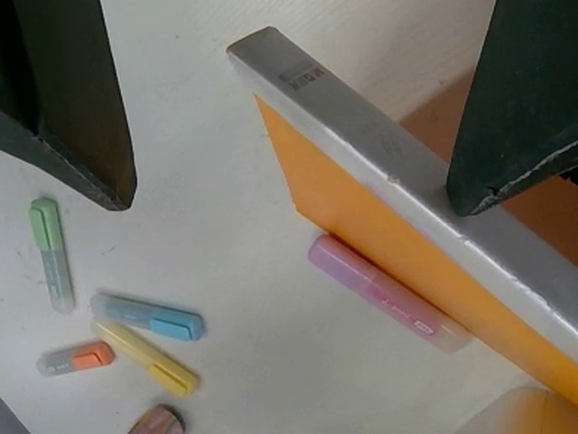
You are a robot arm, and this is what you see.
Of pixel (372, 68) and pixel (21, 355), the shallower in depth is pixel (372, 68).
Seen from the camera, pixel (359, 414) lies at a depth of eighteen inches.
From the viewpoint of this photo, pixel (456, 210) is six inches away.
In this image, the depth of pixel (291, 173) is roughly twelve inches.
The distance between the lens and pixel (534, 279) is six inches.
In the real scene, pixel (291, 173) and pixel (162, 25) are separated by six inches, point to point.
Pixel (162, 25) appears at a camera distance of fifteen inches.
